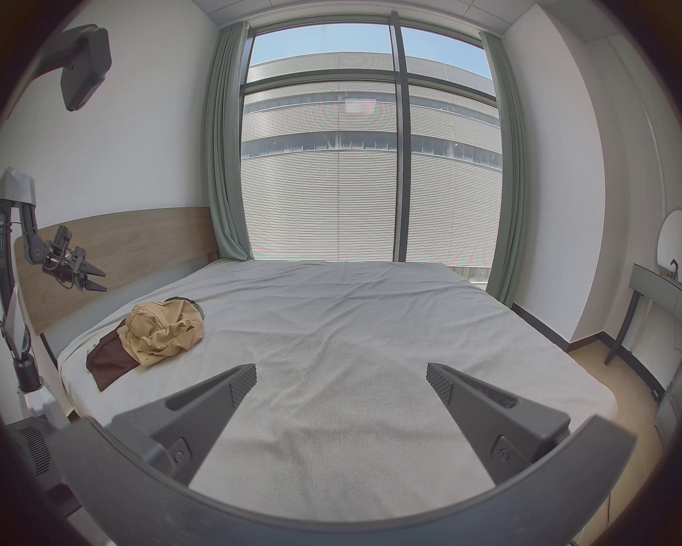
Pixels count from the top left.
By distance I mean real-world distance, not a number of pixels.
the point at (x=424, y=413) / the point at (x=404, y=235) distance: 1.31 meters
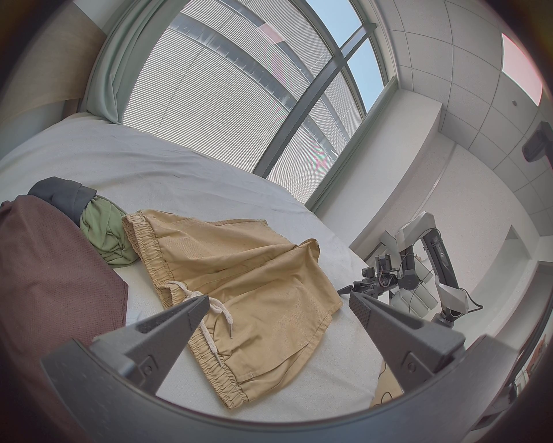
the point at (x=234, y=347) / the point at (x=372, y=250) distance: 2.71 meters
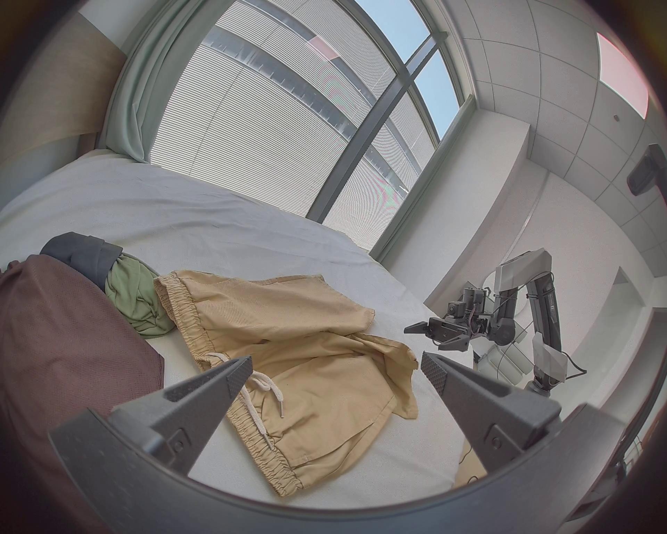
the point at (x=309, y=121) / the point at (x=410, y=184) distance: 1.42 meters
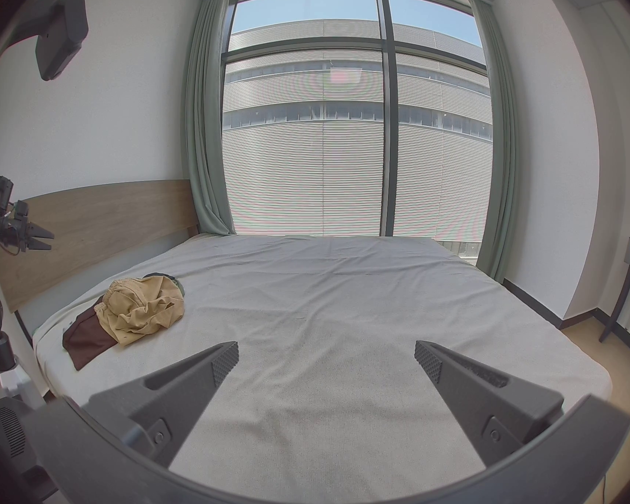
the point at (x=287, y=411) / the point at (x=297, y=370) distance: 0.10 meters
